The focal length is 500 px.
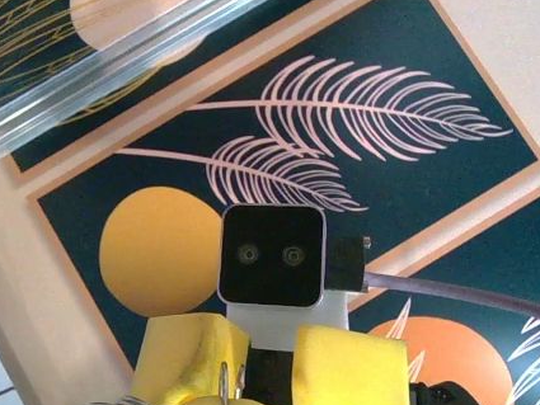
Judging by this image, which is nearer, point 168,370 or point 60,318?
point 168,370

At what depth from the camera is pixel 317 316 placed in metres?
0.20

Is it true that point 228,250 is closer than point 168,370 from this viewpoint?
No

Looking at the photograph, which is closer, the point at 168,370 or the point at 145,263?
the point at 168,370

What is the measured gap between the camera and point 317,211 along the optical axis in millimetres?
207

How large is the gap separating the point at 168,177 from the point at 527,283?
0.50 meters

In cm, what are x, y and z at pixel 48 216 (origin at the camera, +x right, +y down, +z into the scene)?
(-30.4, 1.9, 66.3)

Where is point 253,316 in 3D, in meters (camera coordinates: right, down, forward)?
(-0.007, 0.046, 0.200)

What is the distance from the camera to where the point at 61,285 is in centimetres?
64.9

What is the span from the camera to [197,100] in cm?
70.3

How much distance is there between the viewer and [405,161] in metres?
0.71

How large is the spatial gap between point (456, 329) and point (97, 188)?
1.695 feet

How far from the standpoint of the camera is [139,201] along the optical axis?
67.5 centimetres

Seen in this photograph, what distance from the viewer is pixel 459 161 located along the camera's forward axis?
0.71 meters

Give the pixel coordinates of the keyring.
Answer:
[225,381]

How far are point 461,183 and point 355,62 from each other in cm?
21.9

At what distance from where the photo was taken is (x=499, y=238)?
700 mm

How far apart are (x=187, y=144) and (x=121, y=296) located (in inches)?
8.92
